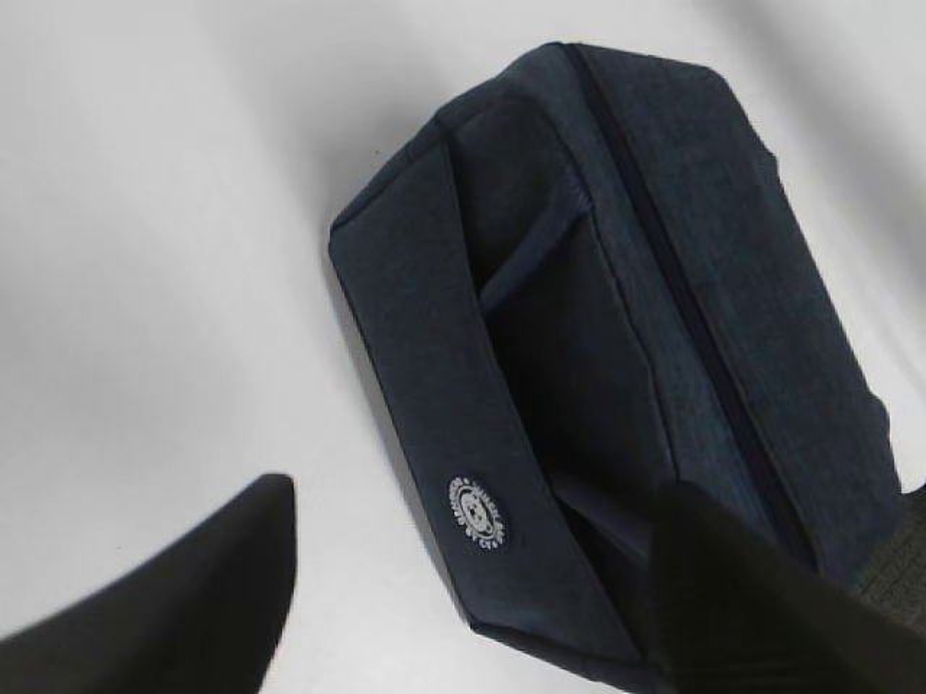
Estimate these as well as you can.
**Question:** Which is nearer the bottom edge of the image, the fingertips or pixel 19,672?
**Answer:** pixel 19,672

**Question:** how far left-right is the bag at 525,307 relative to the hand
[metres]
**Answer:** right by 0.020

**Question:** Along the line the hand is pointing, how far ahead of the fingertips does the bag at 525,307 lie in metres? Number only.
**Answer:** 0.141

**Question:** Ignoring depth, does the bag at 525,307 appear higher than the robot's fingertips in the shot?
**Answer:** yes

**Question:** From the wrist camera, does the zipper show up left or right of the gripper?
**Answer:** right

